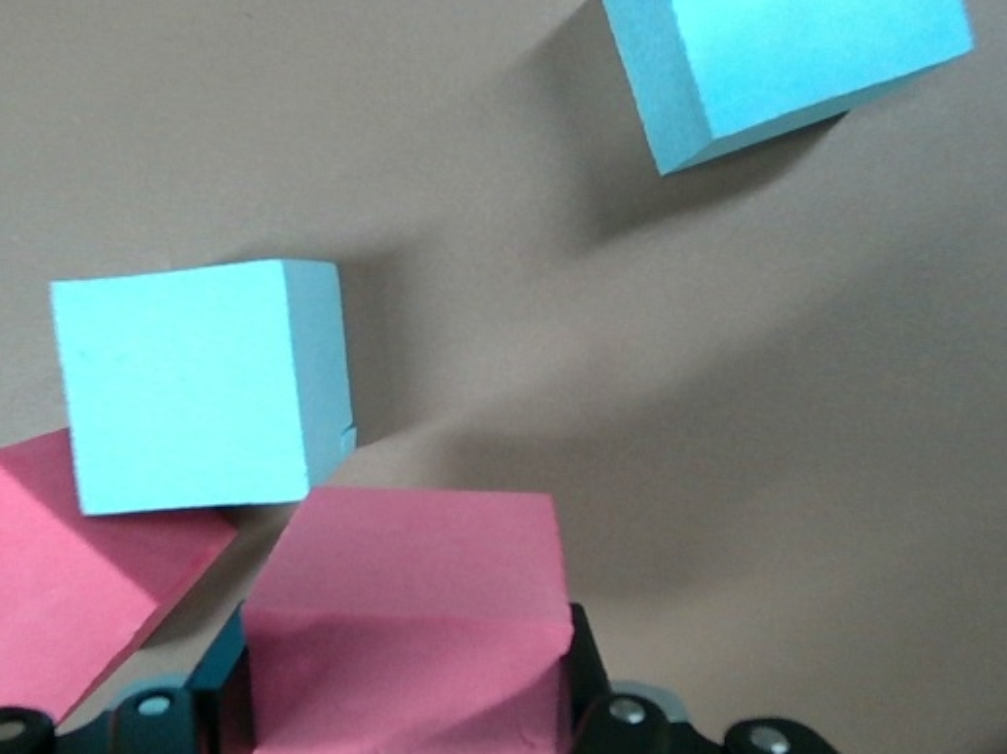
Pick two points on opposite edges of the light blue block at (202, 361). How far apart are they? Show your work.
Physical span: about 5.9 cm
Edge pixels: (193, 269), (218, 507)
Span in the image = sqrt((218 - 193)^2 + (507 - 269)^2) = 239 px
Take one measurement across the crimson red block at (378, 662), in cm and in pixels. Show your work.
Physical span: about 5.6 cm
Edge pixels: (250, 662), (559, 662)
Span in the image = 559 - 250 = 309 px
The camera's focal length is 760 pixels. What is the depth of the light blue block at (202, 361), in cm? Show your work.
Depth = focal length * physical span / span in the image = 760 * 5.9 / 239 = 18.8 cm
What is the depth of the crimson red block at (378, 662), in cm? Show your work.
Depth = focal length * physical span / span in the image = 760 * 5.6 / 309 = 13.8 cm
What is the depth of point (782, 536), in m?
0.242
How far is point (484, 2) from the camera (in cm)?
22.8
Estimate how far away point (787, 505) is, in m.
0.241
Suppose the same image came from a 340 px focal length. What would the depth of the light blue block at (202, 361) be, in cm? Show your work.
Depth = focal length * physical span / span in the image = 340 * 5.9 / 239 = 8.4 cm
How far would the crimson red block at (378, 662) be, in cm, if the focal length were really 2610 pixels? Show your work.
Depth = focal length * physical span / span in the image = 2610 * 5.6 / 309 = 47.3 cm
